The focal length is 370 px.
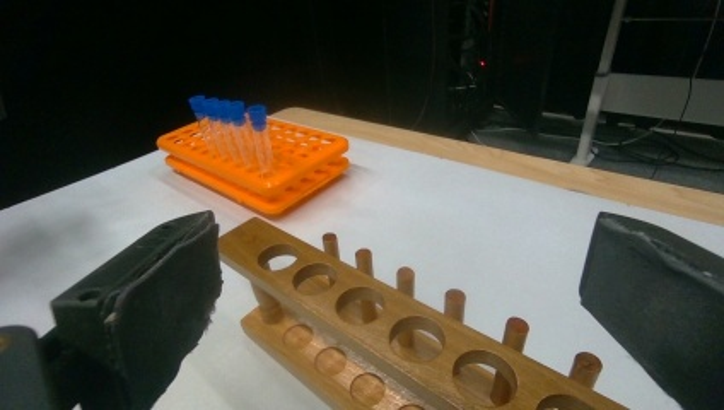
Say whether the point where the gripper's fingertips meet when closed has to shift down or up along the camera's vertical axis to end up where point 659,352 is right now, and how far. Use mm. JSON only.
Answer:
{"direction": "down", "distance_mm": 19}

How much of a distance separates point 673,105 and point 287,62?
1439 millimetres

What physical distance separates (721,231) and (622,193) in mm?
97

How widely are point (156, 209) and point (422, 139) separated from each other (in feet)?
1.226

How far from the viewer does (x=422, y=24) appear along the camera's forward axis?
4.735 feet

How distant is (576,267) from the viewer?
0.291 meters

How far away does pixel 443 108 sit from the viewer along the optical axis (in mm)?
1640

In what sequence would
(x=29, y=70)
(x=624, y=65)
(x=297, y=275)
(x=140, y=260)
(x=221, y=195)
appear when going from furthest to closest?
(x=624, y=65), (x=29, y=70), (x=221, y=195), (x=297, y=275), (x=140, y=260)

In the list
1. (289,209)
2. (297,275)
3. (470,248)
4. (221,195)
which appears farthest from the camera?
(221,195)

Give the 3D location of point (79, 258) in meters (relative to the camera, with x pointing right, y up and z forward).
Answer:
(-0.277, -0.052, 0.362)

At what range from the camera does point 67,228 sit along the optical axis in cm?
41.2

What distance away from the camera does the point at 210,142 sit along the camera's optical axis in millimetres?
419

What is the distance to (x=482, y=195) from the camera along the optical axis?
38.6 cm

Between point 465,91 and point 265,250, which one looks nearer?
point 265,250

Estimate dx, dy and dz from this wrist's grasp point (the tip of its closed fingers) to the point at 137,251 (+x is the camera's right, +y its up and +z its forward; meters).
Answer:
(-0.051, 0.000, -0.043)

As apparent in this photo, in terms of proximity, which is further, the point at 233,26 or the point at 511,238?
the point at 233,26

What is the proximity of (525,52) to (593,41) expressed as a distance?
1.326 ft

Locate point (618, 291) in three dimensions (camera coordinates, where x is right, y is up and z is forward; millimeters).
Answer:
(53, -18, 76)

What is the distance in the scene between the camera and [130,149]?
1.043 m

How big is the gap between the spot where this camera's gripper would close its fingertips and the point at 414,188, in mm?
305

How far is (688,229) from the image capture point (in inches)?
12.32

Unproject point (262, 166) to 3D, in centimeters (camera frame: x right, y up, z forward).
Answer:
(-9.7, 3.9, 36.5)

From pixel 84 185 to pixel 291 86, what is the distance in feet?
3.786

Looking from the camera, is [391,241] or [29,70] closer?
[391,241]

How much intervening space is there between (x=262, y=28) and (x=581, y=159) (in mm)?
1378

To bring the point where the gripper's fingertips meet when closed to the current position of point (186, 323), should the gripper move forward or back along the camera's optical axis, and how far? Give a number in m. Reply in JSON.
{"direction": "back", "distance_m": 0.038}

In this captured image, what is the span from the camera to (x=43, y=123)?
2.852ft
